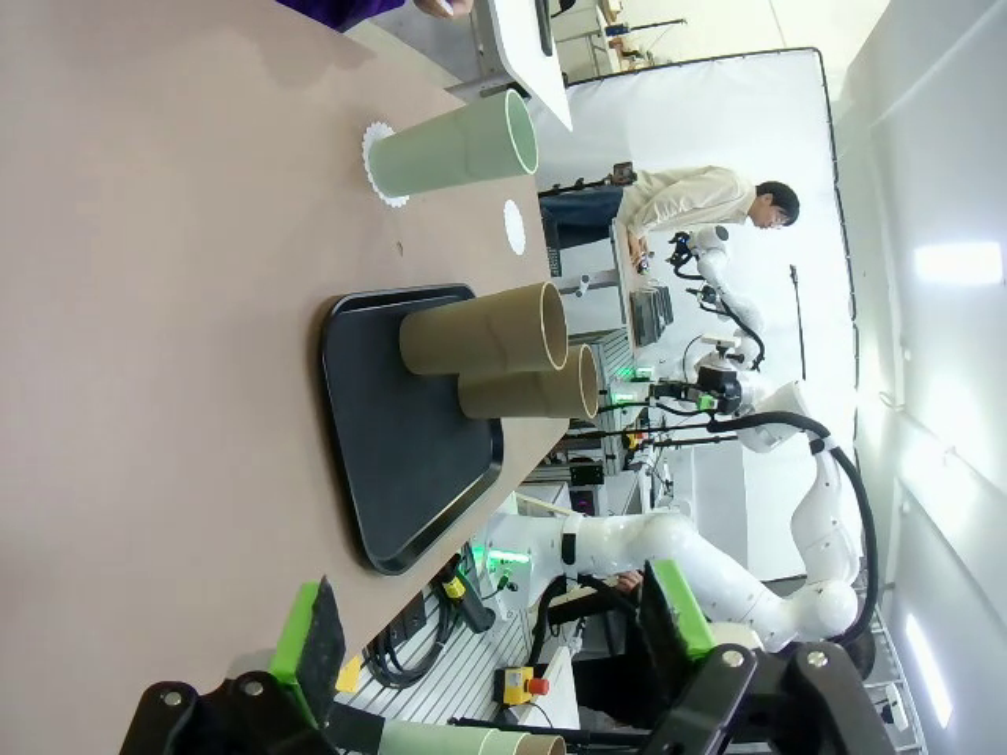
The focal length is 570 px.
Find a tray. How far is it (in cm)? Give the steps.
Location: (414, 463)
Edges: (385, 292), (438, 536)
Apparent size = sqrt((438 - 385)**2 + (536 - 292)**2) = 250 px
Real size ~ 26.3 cm
Distance from the camera = focal length * real size / apparent size = 570 * 26.3 / 250 = 60.0 cm
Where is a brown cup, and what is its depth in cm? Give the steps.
Location: (564, 394)
Edges: (463, 412), (596, 379)
Apparent size = sqrt((596 - 463)**2 + (412 - 379)**2) = 137 px
Real size ~ 16.6 cm
Distance from the camera = focal length * real size / apparent size = 570 * 16.6 / 137 = 69.1 cm
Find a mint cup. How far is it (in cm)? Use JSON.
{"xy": [483, 140], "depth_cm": 49.8}
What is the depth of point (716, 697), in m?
0.07
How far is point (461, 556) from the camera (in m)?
0.95
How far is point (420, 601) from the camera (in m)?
0.81
